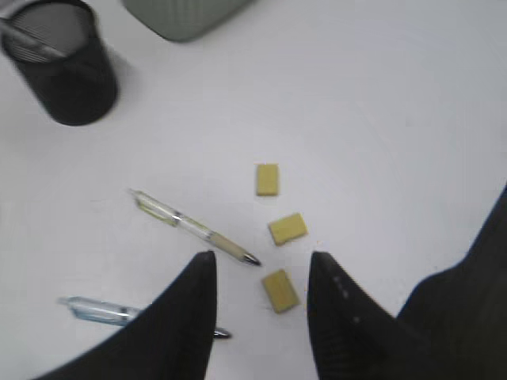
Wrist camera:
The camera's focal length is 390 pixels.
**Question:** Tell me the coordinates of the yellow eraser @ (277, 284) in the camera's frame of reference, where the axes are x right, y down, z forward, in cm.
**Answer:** (2.2, 9.9, 35.3)

